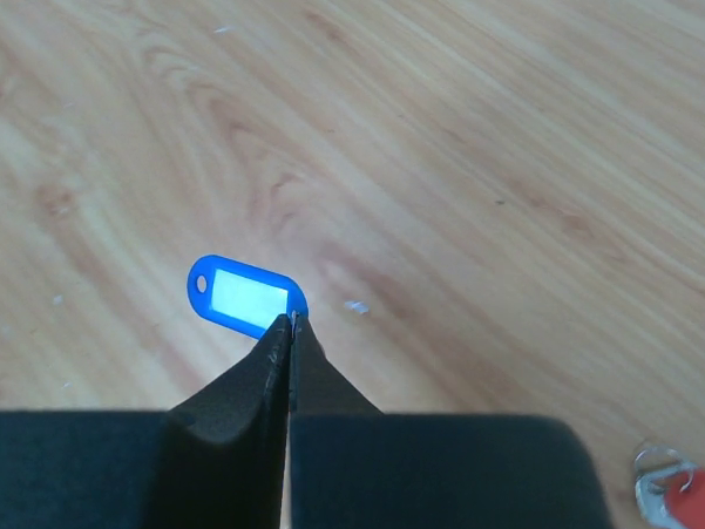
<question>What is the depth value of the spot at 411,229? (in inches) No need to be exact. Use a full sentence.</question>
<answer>The distance between the lens and the spot at 411,229 is 9 in.</answer>
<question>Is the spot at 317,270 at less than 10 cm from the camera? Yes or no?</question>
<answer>No.</answer>
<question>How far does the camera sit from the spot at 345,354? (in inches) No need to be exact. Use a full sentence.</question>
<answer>The z-distance from the camera to the spot at 345,354 is 9 in.</answer>
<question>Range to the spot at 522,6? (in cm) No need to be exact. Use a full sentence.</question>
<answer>The estimated depth of the spot at 522,6 from the camera is 24 cm.</answer>
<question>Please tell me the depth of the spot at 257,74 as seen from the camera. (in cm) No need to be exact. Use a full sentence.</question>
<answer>The distance from the camera to the spot at 257,74 is 26 cm.</answer>
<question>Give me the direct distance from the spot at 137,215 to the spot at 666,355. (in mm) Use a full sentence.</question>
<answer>The direct distance between the spot at 137,215 and the spot at 666,355 works out to 255 mm.</answer>
